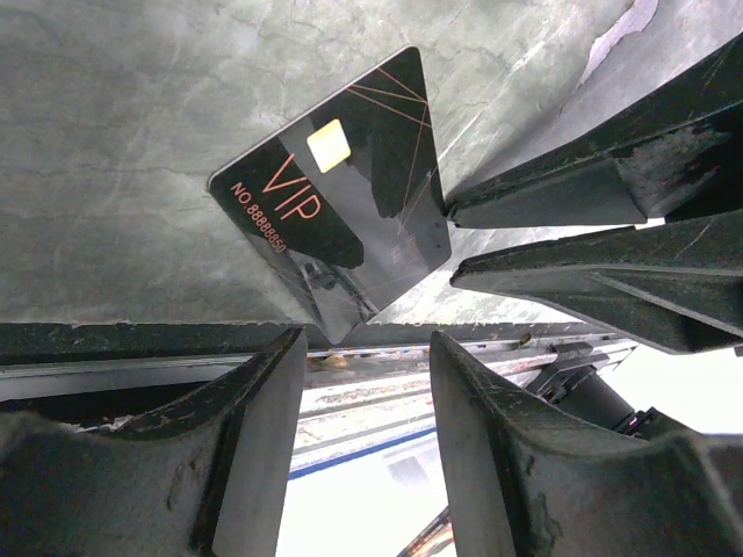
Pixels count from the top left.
TCP lateral offset to the black VIP credit card: 10 mm left
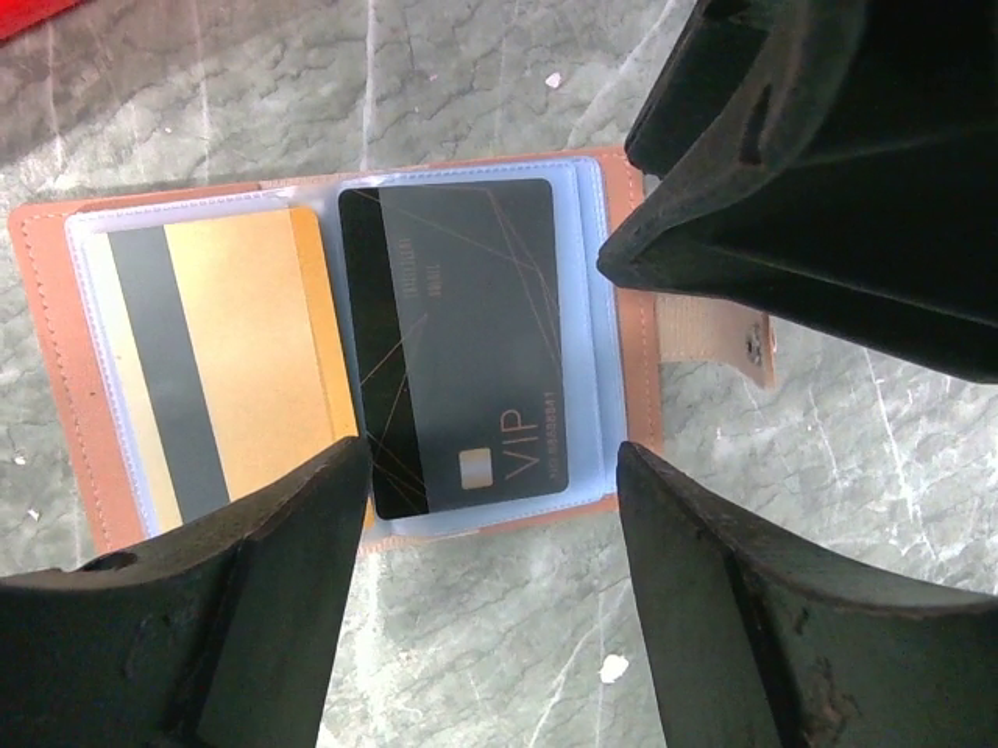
TCP lateral offset to the black VIP card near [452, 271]: 13 mm left
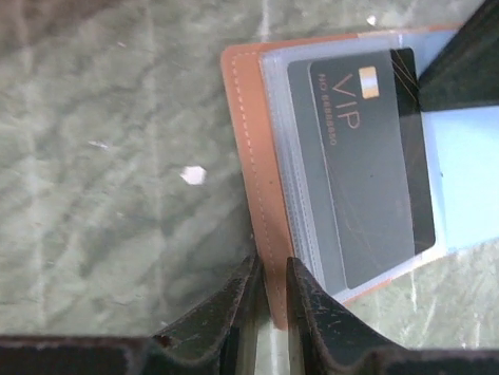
TCP lateral offset to the black VIP credit card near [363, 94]: 31 mm right
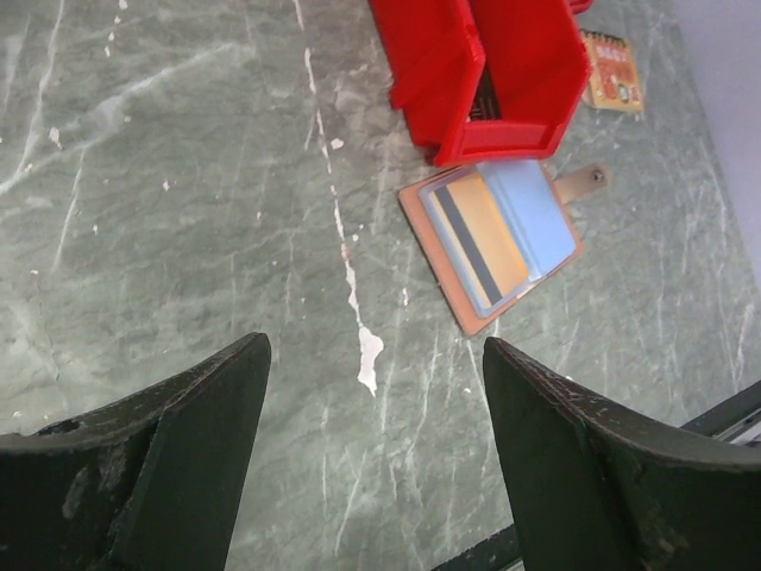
TCP lateral offset to the red bin near [514, 48]: 98 mm right
